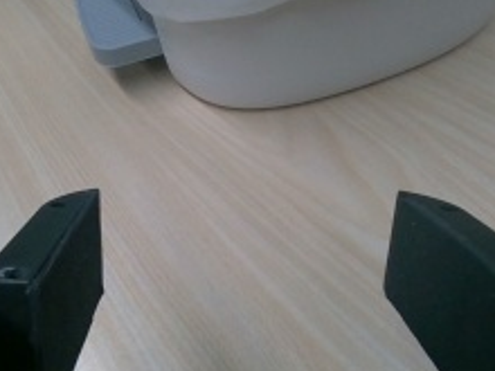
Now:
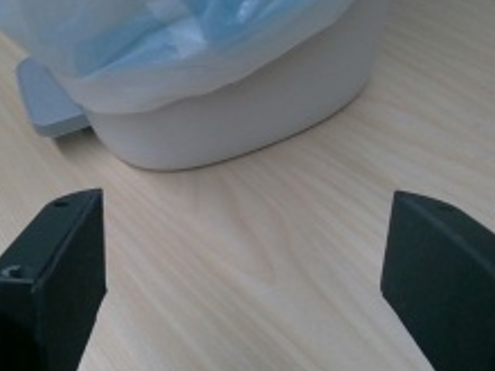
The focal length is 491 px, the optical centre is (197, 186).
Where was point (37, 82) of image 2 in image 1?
[98, 6]
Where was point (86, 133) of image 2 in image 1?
[156, 68]
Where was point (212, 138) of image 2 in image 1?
[314, 65]
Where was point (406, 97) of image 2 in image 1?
out of view
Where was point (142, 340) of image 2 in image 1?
[230, 305]
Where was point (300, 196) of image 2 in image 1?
[421, 140]
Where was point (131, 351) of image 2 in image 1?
[216, 318]
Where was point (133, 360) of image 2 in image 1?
[220, 329]
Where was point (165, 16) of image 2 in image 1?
out of view
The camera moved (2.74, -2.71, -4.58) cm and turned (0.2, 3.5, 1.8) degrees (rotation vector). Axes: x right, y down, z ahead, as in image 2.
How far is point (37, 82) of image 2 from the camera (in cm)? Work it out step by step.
In image 1: (98, 6)
Lens distortion: small
With the camera's turn undone = (98, 6) rotated by (-0.2, -3.5, -1.8) degrees = (61, 9)
Parallax in y = 9 - 82 = -73 px
Pixels from centre = 9 - 186 = -177 px
Depth = (focal length * move down - pixels from centre * move ahead) / parallax = (491 * (-2.71) - (-177) * (-4.58)) / (-73) = (-1330.61 - 810.66) / (-73) = -2141.27 / (-73) = 29.3 cm
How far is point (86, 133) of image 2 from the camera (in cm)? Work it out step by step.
In image 1: (156, 68)
Lens distortion: small
With the camera's turn undone = (156, 68) rotated by (-0.2, -3.5, -1.8) degrees = (122, 71)
Parallax in y = 71 - 133 = -62 px
Pixels from centre = 71 - 186 = -115 px
Depth = (focal length * move down - pixels from centre * move ahead) / parallax = (491 * (-2.71) - (-115) * (-4.58)) / (-62) = (-1330.61 - 526.7) / (-62) = -1857.31 / (-62) = 30.0 cm
